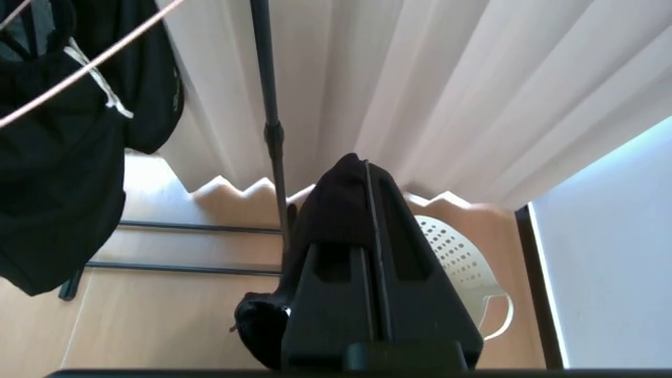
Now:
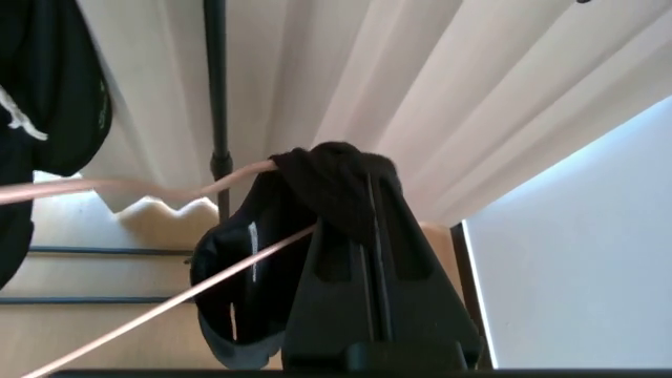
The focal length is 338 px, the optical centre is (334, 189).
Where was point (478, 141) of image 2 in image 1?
[540, 112]
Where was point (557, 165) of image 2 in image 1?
[639, 137]
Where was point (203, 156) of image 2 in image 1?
[263, 139]
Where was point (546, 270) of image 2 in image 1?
[625, 254]
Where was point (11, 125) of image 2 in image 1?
[107, 104]
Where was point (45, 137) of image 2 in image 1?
[132, 115]
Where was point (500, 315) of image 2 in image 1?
[569, 303]
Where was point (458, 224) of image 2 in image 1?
[523, 207]
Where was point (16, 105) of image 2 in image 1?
[110, 87]
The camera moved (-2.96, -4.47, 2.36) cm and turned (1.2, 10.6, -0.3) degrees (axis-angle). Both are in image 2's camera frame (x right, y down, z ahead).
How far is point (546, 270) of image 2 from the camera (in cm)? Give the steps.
Same point in image 1: (625, 254)
Lens distortion: small
With the camera's turn undone = (625, 254) rotated by (-1.2, -10.6, 0.3) degrees = (531, 254)
Shift in y = 254 - 270 = -16 px
Pixels from centre = 254 - 189 = 65 px
Depth = (focal length * move down - pixels from centre * move ahead) / shift = (338 * (-4.47) - 65 * 2.36) / (-16) = (-1510.86 - 153.4) / (-16) = -1664.26 / (-16) = 104.0 cm
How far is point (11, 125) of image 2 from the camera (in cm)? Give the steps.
Same point in image 1: (107, 104)
Lens distortion: too large to triangulate
Depth by eye ~ 45.4 cm
